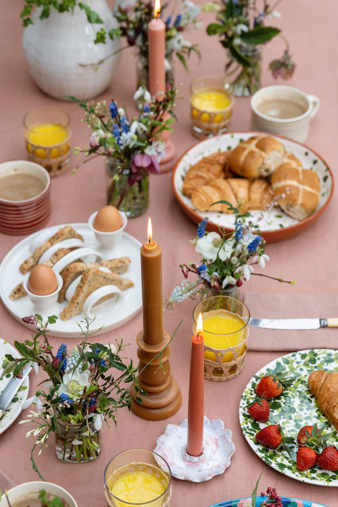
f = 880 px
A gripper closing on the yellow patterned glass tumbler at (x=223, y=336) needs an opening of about three inches.
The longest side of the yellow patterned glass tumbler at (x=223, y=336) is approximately four inches.
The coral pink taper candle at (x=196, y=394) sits forty inches from the camera.
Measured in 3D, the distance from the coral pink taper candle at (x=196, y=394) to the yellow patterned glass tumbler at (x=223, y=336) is seven inches.
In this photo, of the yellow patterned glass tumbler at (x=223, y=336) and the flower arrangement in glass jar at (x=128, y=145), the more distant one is the flower arrangement in glass jar.
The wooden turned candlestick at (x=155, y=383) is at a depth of forty-five inches.
